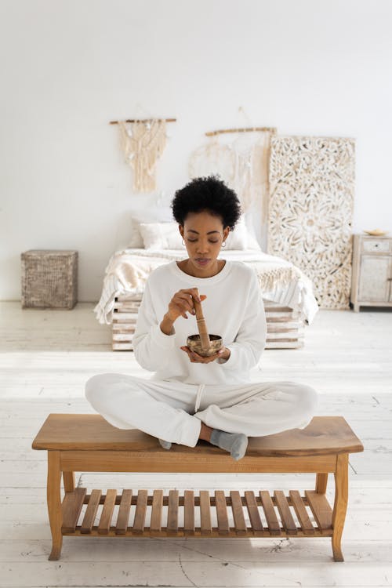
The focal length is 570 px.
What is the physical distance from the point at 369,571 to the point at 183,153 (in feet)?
14.3

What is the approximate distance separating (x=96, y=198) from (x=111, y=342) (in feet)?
6.09

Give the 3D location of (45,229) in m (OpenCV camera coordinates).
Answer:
(-1.42, -0.61, 5.35)

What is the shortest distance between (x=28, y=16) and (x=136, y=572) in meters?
4.93

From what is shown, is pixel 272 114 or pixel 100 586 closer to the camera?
pixel 100 586

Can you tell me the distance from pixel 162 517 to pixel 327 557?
20.2 inches

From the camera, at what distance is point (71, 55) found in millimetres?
5125

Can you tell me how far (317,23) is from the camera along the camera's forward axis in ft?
17.0

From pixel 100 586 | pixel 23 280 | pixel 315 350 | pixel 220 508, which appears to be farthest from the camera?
pixel 23 280

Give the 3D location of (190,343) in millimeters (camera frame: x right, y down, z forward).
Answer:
(-14, 140, 1600)

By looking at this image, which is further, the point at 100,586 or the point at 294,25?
the point at 294,25

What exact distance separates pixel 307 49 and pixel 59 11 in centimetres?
226

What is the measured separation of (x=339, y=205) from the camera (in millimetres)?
5352

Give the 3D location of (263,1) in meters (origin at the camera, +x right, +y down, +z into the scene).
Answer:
(0.61, -2.63, 5.11)

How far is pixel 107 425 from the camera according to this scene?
1.67 m

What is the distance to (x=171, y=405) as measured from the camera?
5.62 feet

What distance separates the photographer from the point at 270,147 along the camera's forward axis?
5.32 metres

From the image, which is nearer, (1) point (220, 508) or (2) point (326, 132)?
(1) point (220, 508)

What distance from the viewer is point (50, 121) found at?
205 inches

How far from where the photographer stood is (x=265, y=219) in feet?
17.8

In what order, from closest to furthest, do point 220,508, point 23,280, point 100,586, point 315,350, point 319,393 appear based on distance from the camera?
point 100,586 < point 220,508 < point 319,393 < point 315,350 < point 23,280

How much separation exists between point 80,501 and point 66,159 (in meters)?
4.05

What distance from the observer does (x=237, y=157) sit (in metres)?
5.35
